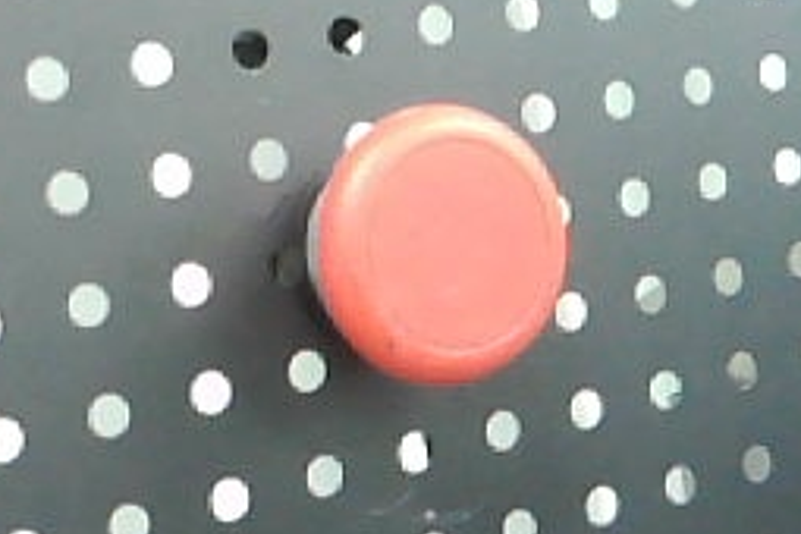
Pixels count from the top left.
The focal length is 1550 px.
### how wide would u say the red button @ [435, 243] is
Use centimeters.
Roughly 3.9 centimeters.

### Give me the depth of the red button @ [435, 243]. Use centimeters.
Roughly 21.5 centimeters.

